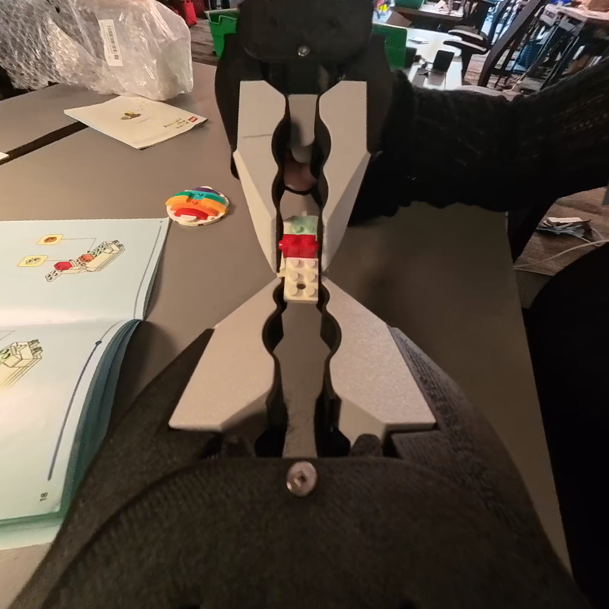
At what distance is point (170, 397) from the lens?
0.070 meters

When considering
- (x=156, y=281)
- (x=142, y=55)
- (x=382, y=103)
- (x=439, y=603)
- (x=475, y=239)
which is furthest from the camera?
(x=142, y=55)

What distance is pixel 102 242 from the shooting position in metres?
0.238

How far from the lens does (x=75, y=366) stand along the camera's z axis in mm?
140

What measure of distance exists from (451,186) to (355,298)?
0.167 metres

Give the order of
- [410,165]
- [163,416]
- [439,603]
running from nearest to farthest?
1. [439,603]
2. [163,416]
3. [410,165]

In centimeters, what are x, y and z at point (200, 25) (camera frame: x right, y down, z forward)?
(-158.4, -423.6, 388.4)

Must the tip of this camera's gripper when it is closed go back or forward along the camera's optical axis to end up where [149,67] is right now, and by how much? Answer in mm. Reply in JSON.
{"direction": "forward", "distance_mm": 234}

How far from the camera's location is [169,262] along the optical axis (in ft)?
0.757

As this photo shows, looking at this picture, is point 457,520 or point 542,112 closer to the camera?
point 457,520

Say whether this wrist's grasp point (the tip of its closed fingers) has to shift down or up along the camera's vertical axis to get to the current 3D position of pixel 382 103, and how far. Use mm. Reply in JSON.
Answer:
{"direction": "up", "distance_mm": 89}

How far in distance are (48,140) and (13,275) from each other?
0.260 meters

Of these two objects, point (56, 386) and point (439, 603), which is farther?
point (56, 386)

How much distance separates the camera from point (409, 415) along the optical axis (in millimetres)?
66

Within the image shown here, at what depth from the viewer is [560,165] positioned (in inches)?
9.38

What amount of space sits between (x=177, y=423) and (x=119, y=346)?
0.136 m

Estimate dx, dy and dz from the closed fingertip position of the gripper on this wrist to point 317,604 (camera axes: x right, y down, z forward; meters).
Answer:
(0.002, 0.058, -0.115)

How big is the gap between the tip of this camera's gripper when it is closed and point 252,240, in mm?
125

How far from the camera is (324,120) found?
132 mm

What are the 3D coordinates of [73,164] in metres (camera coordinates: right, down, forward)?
(-0.282, -0.171, 0.312)

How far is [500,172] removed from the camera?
0.826 ft

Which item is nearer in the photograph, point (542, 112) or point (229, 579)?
point (229, 579)

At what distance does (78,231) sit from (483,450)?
33.3 cm

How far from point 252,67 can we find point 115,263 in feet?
0.607

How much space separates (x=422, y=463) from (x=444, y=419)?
0.047ft

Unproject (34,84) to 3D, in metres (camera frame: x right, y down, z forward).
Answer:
(-0.417, -0.338, 0.394)

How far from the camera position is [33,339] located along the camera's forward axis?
0.152 metres
